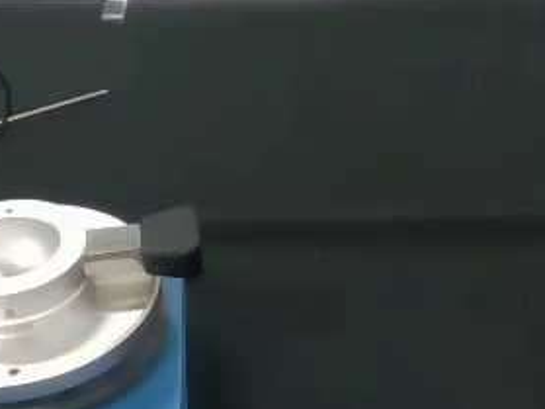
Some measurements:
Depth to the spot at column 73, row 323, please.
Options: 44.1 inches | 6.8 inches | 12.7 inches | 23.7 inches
23.7 inches
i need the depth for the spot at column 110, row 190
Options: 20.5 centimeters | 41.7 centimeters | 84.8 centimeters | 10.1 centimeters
84.8 centimeters
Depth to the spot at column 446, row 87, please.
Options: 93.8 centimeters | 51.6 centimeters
93.8 centimeters
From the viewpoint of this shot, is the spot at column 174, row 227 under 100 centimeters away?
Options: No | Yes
Yes
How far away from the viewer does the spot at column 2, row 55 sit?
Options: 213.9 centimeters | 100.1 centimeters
100.1 centimeters
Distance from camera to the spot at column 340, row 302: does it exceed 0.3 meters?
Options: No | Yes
Yes
